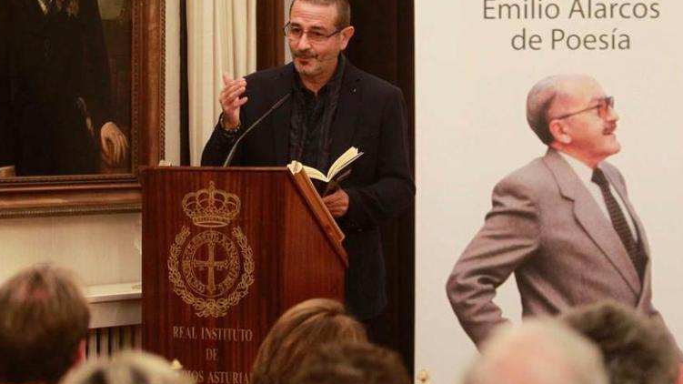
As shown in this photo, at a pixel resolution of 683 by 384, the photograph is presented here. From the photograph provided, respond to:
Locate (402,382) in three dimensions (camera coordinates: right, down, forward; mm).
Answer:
(91, 283, 3709)

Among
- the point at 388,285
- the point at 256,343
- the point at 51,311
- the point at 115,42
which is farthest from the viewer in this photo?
the point at 388,285

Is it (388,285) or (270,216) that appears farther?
(388,285)

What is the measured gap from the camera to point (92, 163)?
10.7m

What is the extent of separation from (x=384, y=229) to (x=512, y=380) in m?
10.3

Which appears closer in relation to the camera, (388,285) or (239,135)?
(239,135)

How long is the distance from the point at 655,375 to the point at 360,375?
1.63 feet

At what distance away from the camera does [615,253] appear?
9.16 meters

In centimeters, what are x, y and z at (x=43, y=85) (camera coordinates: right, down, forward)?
(-123, -44, 1028)

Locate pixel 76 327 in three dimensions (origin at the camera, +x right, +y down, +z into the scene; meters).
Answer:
(-0.47, 0.24, 4.41)

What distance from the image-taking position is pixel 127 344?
1057 centimetres

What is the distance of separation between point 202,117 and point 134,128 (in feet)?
1.41

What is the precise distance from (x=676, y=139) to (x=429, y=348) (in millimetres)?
1233

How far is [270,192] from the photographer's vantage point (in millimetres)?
8159

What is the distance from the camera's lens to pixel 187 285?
27.4ft

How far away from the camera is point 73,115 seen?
10534mm

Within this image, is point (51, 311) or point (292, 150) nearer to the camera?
point (51, 311)

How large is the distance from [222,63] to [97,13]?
92 centimetres

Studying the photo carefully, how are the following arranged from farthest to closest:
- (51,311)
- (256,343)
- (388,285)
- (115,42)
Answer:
(388,285) → (115,42) → (256,343) → (51,311)

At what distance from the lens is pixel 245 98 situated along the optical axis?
337 inches

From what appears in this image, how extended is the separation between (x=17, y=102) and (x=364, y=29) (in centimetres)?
329

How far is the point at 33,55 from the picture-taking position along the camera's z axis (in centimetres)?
1017

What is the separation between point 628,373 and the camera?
380cm
